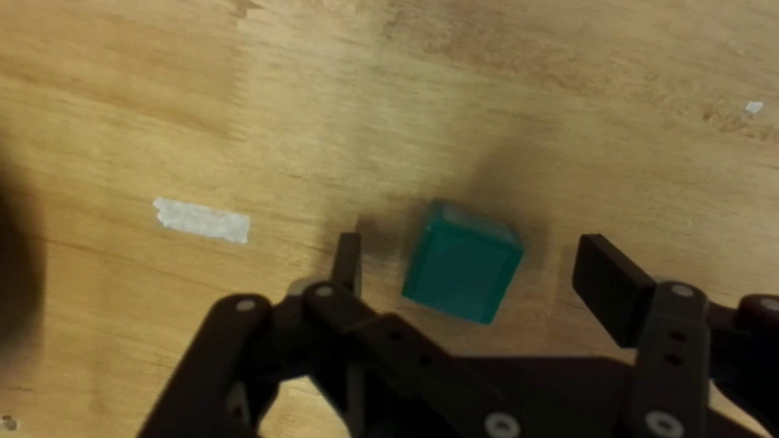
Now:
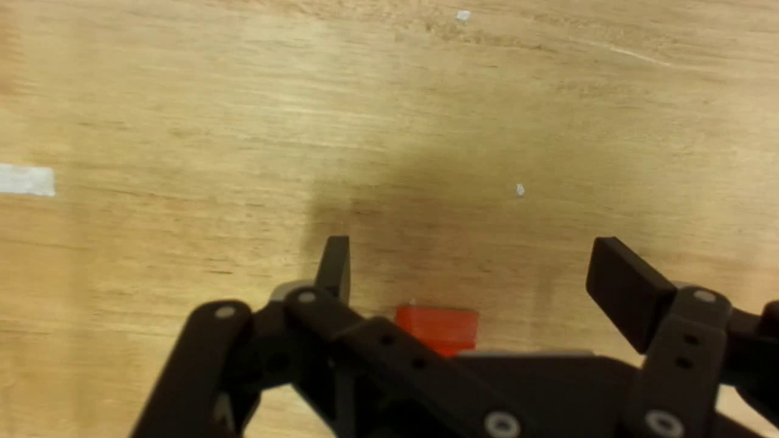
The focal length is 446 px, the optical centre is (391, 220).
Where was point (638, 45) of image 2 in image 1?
out of view
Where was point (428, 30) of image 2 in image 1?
[705, 119]
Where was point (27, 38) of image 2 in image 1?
[253, 83]
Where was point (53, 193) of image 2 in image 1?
[246, 241]
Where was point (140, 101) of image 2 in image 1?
[356, 160]
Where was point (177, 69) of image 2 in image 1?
[404, 131]
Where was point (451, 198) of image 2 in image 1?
hidden
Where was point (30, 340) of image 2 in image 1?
hidden
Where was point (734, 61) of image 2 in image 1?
out of view
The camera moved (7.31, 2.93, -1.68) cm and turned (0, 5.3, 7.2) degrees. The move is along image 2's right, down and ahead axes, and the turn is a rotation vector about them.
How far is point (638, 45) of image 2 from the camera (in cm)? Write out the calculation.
Same point in image 1: out of view, so can't triangulate
Depth ≈ 18.2 cm
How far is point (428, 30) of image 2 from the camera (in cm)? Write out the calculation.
Same point in image 1: (705, 119)
Lens distortion: small
Without the rotation = (705, 119) rotated by (0, -5.3, -7.2) degrees = (633, 91)
Shift in x = 633 - 428 = 205 px
Pixels from centre = 633 - 391 = 242 px
Depth = (focal length × move right - pixels from centre × move ahead) / shift = (446 × 7.31 - 242 × (-1.68)) / 205 = (3260.26 - (-406.56)) / 205 = 3666.82 / 205 = 17.9 cm
